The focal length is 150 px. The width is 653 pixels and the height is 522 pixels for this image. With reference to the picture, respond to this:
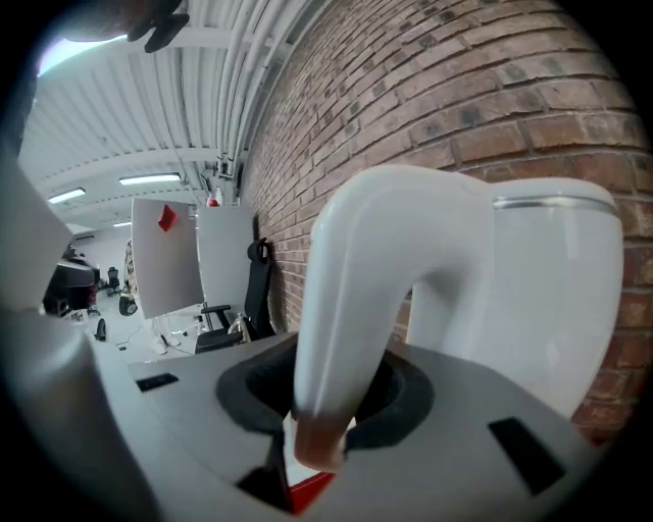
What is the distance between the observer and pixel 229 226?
1211mm

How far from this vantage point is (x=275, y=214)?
3.023ft

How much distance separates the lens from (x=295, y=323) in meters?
0.848

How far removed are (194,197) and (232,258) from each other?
11.851 feet

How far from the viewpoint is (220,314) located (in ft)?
3.578

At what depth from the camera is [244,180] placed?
229.3 cm

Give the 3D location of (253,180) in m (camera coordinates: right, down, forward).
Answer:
(-0.818, -0.893, 1.546)

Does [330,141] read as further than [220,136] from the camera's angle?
No

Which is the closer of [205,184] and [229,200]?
[205,184]

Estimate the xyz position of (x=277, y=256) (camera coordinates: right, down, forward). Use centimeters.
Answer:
(-32.0, -2.1, 98.5)

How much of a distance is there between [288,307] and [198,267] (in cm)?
89.1

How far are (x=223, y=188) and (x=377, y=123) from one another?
357.2 centimetres

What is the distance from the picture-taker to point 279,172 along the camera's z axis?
812mm

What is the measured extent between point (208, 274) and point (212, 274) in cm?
3.4

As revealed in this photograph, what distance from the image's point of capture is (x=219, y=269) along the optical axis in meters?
1.151

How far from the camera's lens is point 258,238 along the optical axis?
146.5 centimetres

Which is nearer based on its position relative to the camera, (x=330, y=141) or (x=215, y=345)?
(x=330, y=141)
